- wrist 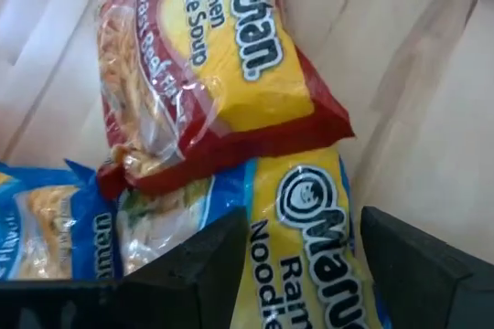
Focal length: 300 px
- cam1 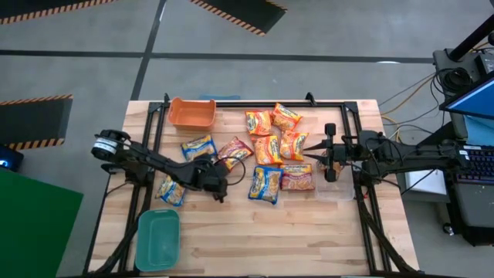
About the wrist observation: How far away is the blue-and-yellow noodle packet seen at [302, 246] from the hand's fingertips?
approximately 0.5 in
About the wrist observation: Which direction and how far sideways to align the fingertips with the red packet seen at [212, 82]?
left 1.4 in
